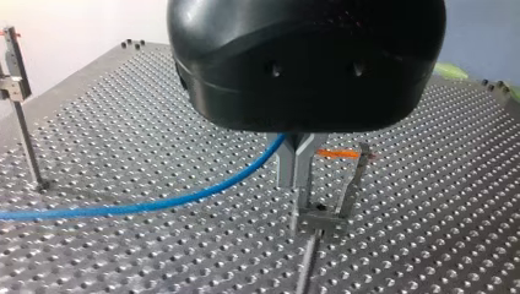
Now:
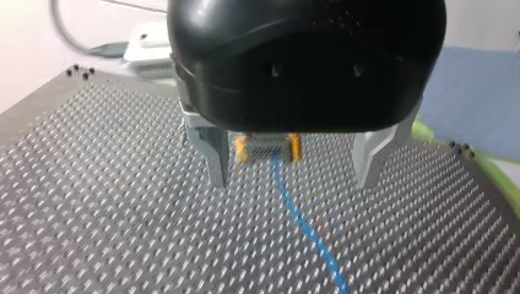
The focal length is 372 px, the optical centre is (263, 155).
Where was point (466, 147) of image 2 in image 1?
[500, 84]
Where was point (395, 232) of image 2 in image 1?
[415, 147]
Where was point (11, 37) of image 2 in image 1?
[74, 22]
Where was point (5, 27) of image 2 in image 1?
[69, 14]
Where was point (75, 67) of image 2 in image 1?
[128, 41]
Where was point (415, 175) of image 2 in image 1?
[441, 107]
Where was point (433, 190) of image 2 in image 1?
[459, 117]
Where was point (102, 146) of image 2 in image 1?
[154, 93]
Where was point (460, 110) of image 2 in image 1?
[492, 49]
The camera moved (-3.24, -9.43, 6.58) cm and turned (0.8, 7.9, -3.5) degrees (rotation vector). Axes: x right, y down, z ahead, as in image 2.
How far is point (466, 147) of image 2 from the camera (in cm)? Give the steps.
Match in image 1: (500, 84)
Lens distortion: small
Without the rotation = (500, 84) rotated by (-0.8, -7.9, 3.5) degrees = (436, 106)
Parallax in y = 106 - 147 = -41 px
Pixels from centre = 106 - 155 = -49 px
Depth = (focal length × move down - pixels from centre × move ahead) / parallax = (372 × (-9.43) - (-49) × 6.58) / (-41) = (-3507.96 - (-322.42)) / (-41) = -3185.54 / (-41) = 77.7 cm
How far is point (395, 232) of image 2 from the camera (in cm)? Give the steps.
Match in image 1: (415, 147)
Lens distortion: small
Without the rotation = (415, 147) rotated by (-0.8, -7.9, 3.5) degrees = (358, 160)
Parallax in y = 160 - 232 = -72 px
Pixels from centre = 160 - 155 = 5 px
Depth = (focal length × move down - pixels from centre × move ahead) / parallax = (372 × (-9.43) - 5 × 6.58) / (-72) = (-3507.96 - 32.9) / (-72) = -3540.86 / (-72) = 49.2 cm
